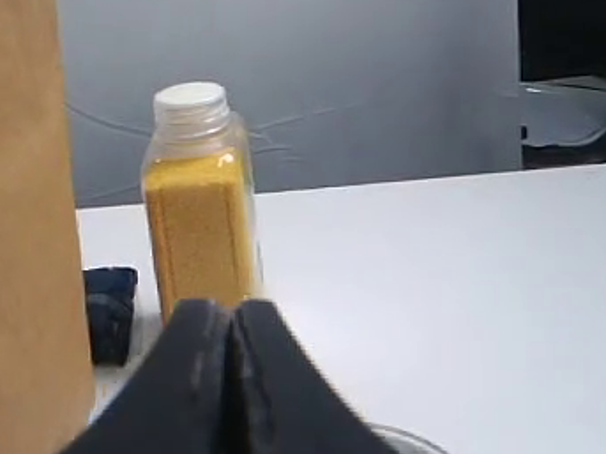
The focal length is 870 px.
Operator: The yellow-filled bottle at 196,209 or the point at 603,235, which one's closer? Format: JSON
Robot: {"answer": "yellow-filled bottle at 196,209"}
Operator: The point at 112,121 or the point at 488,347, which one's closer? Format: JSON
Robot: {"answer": "point at 488,347"}
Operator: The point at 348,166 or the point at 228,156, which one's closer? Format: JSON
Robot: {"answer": "point at 228,156"}
